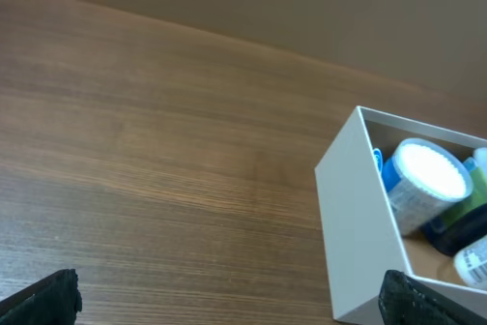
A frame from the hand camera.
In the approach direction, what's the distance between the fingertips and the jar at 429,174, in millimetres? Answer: 212 mm
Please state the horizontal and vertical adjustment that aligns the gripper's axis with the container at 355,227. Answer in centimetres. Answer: Right by 10.9 cm, down by 9.1 cm
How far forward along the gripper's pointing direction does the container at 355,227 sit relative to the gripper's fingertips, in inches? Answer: 6.2 in
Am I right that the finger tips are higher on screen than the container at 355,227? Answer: No
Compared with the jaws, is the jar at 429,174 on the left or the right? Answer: Right
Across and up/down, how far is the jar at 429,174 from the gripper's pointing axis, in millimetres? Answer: Right by 200 mm, down by 66 mm
